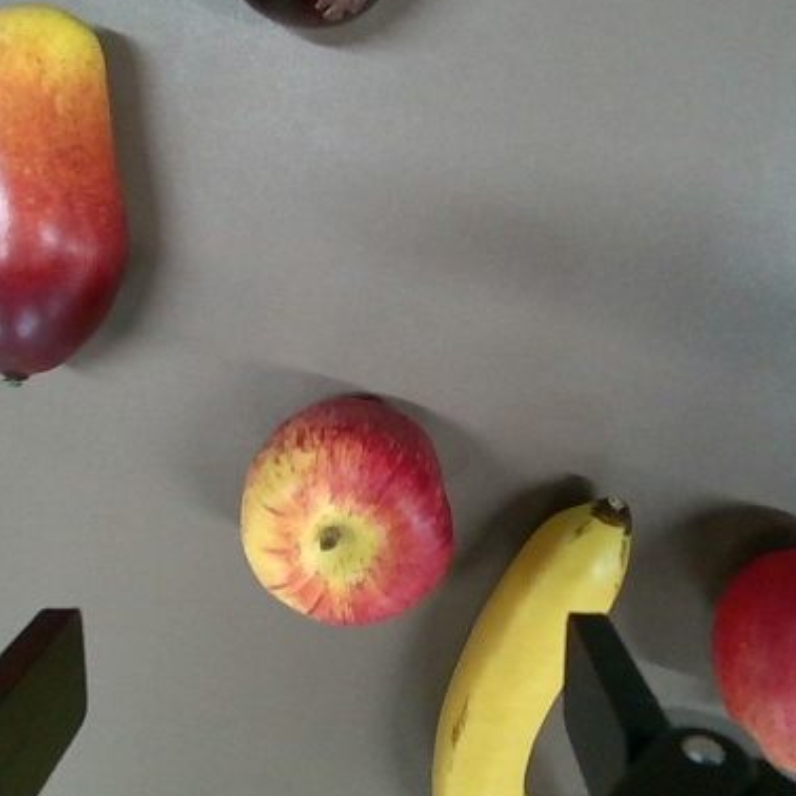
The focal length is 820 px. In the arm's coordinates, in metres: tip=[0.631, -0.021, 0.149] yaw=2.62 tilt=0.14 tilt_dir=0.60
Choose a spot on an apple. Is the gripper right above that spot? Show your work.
Apple: at (348, 516)
Going straight down, the gripper lands at: (360, 482)
Offset right in the image: about -0.004 m
Offset up in the image: about -0.013 m
Image right, in the arm's axes = (cos(yaw), sin(yaw)) = (cos(2.62), sin(2.62)) = (-0.867, 0.498)
Image up, in the arm's axes = (-sin(yaw), cos(yaw)) = (-0.498, -0.867)
Move = offset right * image right + offset up * image up = -0.004 * (-0.867, 0.498) + (-0.013) * (-0.498, -0.867) = (0.010, 0.009) m
Goal = tip + move = (0.631, -0.021) + (0.010, 0.009) = (0.641, -0.012) m
Distance to move = sqrt(0.010^2 + 0.009^2) = 0.013 m
Lined up (within 0.02 m)? 0.013 < 0.02, so yes
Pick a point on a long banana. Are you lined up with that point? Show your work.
Long banana: at (567, 569)
Going straight down, the gripper lands at: (360, 482)
Offset right in the image: about 0.071 m
Offset up in the image: about -0.045 m
Image right, in the arm's axes = (cos(yaw), sin(yaw)) = (cos(2.62), sin(2.62)) = (-0.867, 0.498)
Image up, in the arm's axes = (-sin(yaw), cos(yaw)) = (-0.498, -0.867)
Move = offset right * image right + offset up * image up = 0.071 * (-0.867, 0.498) + (-0.045) * (-0.498, -0.867) = (-0.039, 0.074) m
Goal = tip + move = (0.631, -0.021) + (-0.039, 0.074) = (0.592, 0.053) m
Distance to move = sqrt((-0.039)^2 + 0.074^2) = 0.084 m
Lined up (within 0.02 m)? 0.084 >= 0.02, so no
